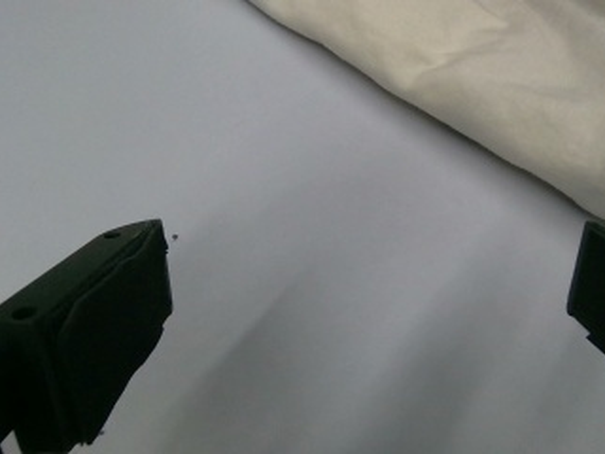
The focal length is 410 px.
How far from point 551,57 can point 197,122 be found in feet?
0.46

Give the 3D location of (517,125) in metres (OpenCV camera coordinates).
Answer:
(0.076, -0.036, 0.139)

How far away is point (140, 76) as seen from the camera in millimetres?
173

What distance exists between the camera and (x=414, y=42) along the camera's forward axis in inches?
6.48

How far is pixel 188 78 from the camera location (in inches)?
6.76

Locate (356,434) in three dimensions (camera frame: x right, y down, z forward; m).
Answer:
(0.014, 0.055, 0.108)

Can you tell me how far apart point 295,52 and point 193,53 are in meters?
0.04

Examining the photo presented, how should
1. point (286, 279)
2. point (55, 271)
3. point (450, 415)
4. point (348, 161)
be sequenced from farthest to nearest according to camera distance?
1. point (348, 161)
2. point (286, 279)
3. point (450, 415)
4. point (55, 271)

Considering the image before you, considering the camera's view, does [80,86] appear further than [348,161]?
Yes

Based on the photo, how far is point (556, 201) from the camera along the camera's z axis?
140 millimetres

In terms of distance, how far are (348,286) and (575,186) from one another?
8.4 centimetres

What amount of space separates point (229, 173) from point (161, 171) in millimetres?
24

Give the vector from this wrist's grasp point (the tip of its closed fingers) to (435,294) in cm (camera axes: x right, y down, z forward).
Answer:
(2.2, 1.9, 1.5)

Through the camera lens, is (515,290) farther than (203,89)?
No

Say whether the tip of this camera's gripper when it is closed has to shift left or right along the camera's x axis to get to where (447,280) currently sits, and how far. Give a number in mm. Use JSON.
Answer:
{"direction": "right", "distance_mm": 26}

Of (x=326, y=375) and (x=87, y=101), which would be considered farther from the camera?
(x=87, y=101)

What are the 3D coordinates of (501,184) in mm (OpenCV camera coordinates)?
(73, -15, 143)

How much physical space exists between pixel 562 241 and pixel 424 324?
0.06 m

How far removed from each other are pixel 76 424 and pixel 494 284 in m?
0.11

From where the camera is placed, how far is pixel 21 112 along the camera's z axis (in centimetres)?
16.5

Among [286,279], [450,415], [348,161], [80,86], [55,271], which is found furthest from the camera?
[80,86]

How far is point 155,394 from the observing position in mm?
115

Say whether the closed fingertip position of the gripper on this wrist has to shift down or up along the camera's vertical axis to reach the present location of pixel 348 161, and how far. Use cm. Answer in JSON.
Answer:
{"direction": "up", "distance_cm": 2.6}

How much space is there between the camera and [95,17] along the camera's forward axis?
7.52 inches

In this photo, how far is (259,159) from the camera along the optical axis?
0.497ft

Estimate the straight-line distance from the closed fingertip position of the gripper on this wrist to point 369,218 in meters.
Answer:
0.03

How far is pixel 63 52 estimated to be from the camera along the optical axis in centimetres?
18.1
